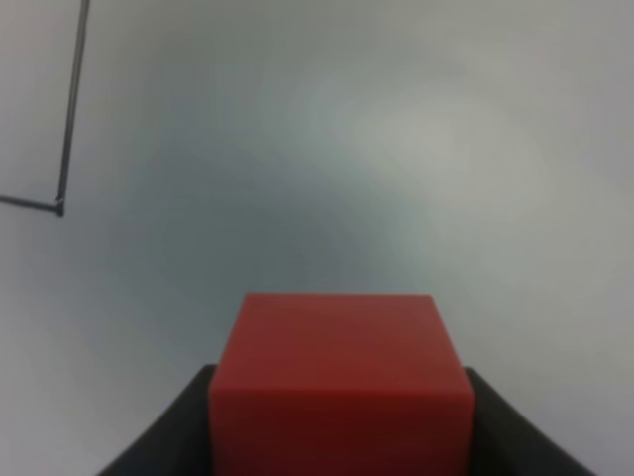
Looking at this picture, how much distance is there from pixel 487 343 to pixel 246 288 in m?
0.101

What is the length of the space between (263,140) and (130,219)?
0.060 m

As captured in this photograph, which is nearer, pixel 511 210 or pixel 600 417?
pixel 511 210

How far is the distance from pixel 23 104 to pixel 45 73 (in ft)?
0.046

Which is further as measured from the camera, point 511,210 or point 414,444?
point 511,210

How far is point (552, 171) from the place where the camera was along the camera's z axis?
0.230 metres

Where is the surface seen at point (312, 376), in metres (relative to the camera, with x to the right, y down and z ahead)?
(0.000, 0.023, 0.098)

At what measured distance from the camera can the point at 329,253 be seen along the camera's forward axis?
0.780ft

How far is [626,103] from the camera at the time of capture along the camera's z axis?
22.4 centimetres

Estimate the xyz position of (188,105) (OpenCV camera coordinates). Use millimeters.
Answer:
(-47, -48, 223)

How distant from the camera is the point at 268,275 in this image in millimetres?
240

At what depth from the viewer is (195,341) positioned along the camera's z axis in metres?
0.246

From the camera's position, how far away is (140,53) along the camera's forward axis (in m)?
0.219

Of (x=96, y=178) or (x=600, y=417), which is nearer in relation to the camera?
(x=96, y=178)

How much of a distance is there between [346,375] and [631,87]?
183mm

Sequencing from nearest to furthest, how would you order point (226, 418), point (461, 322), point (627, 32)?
1. point (226, 418)
2. point (627, 32)
3. point (461, 322)

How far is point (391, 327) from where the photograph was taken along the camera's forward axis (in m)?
0.116

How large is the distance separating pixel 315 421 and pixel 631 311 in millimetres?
197

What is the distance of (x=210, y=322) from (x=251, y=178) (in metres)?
0.062

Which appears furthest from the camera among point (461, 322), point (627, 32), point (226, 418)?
point (461, 322)

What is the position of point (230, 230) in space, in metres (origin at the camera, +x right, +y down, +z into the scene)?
(-0.033, -0.002, 0.235)

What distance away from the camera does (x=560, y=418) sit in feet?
0.847

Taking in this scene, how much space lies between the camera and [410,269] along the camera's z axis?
240 mm
